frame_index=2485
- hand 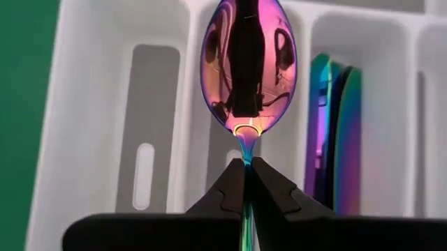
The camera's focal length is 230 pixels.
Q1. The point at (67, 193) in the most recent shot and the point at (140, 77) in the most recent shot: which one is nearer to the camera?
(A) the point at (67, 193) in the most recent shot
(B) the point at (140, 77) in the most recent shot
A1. A

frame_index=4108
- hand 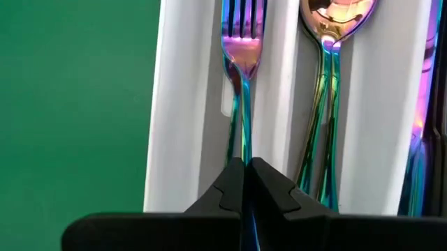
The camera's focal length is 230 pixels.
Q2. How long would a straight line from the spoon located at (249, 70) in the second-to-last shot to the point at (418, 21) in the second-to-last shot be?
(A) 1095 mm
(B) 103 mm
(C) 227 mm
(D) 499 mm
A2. B

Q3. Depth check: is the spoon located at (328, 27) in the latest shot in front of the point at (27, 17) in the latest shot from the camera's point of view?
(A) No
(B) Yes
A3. B

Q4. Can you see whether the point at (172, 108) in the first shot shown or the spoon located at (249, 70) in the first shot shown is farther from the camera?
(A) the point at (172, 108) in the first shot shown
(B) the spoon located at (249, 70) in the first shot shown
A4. A

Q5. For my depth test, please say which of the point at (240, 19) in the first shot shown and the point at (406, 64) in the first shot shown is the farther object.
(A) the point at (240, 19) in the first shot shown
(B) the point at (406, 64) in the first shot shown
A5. B

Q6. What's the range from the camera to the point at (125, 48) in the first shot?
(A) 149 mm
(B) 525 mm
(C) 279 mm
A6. A

